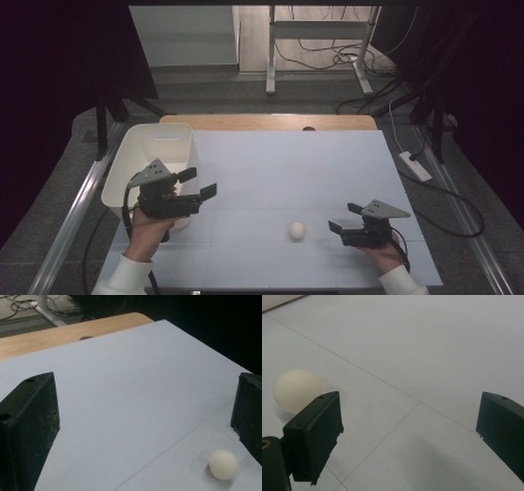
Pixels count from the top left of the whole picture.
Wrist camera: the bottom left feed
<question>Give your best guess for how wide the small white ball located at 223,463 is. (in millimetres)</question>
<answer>Probably around 40mm.</answer>
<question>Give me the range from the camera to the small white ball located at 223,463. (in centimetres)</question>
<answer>Roughly 32.4cm from the viewpoint.</answer>
